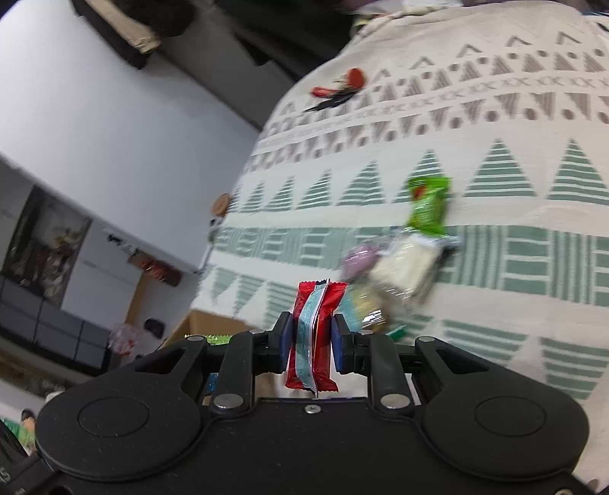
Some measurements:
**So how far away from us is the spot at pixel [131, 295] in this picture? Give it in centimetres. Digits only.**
219

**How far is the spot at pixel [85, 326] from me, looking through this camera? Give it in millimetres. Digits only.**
2181

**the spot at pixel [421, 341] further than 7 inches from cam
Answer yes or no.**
no

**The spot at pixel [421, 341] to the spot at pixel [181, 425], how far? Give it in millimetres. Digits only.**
77

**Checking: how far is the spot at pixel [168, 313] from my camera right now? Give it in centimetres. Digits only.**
171

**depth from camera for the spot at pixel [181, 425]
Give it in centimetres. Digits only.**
4

